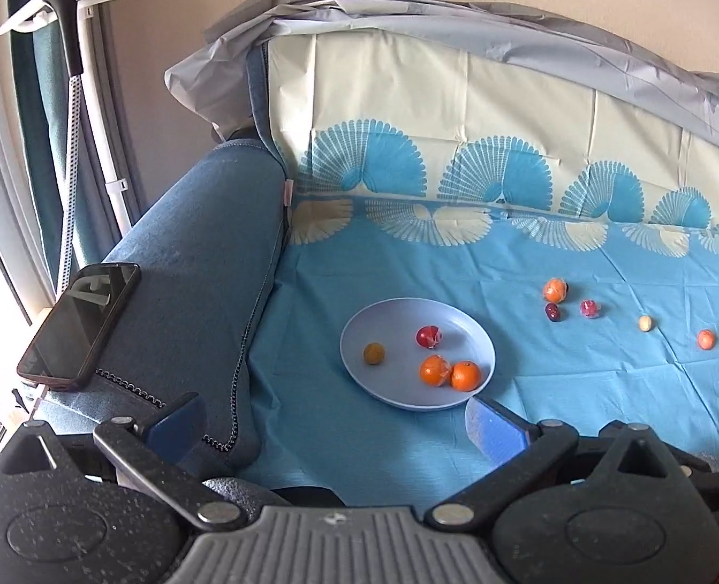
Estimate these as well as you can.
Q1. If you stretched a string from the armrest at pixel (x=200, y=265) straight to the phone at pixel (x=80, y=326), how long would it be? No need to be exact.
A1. about 0.16 m

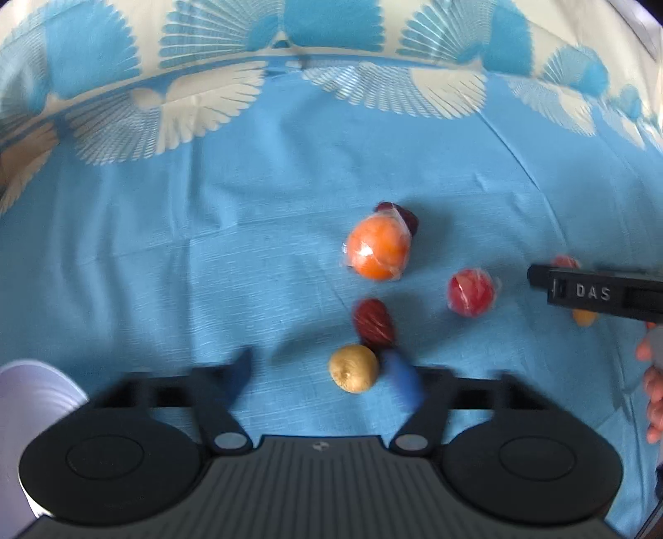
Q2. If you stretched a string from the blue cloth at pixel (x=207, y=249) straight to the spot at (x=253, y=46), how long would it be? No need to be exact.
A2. about 0.26 m

